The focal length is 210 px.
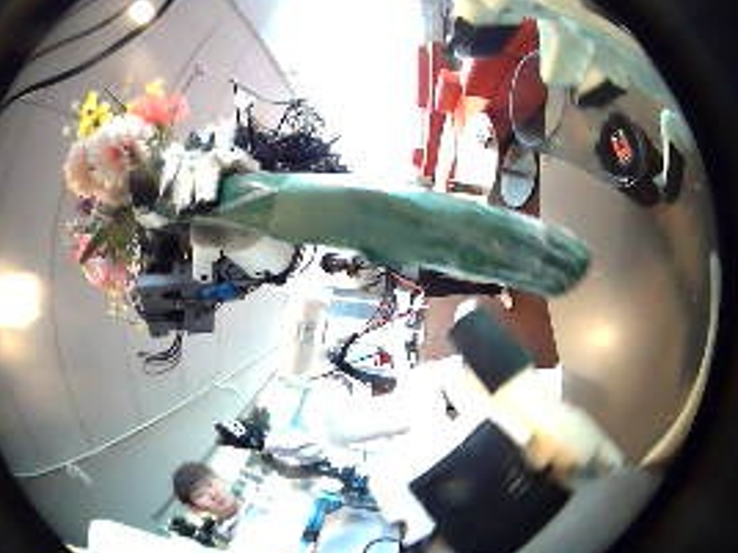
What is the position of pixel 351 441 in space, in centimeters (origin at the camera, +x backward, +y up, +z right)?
(-33.2, -31.5, -2.4)

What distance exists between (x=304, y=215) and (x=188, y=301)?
12.2cm

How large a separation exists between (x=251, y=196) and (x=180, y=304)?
10.9 cm

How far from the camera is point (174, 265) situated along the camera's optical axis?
0.11 meters

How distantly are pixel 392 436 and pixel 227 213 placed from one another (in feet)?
1.50

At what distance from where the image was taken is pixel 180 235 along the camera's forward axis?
113 mm

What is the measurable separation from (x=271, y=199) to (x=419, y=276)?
1.58 m

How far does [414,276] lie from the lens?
162.5 centimetres

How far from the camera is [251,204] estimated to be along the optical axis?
0.09 metres

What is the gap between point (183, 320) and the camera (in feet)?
0.43

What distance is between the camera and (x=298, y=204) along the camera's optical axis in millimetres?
89

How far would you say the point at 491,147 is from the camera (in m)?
1.24

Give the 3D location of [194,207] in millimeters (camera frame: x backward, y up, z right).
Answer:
(-89, 40, -97)

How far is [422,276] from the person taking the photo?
1.61 metres

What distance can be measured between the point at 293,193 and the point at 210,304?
0.413 ft

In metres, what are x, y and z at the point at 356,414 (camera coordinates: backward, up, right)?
(-0.376, -0.278, -0.017)

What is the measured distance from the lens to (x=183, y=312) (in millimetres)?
130
